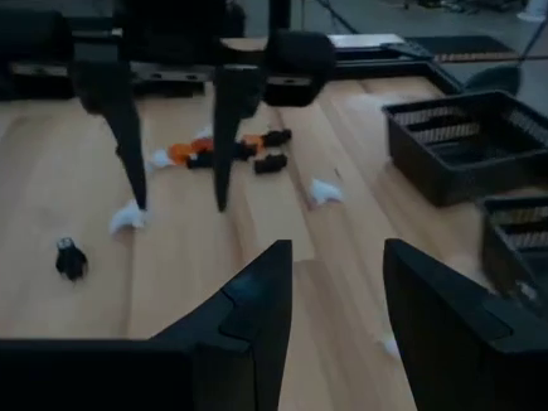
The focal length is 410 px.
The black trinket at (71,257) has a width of 21 millimetres.
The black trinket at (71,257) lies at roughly 286 millimetres from the camera.
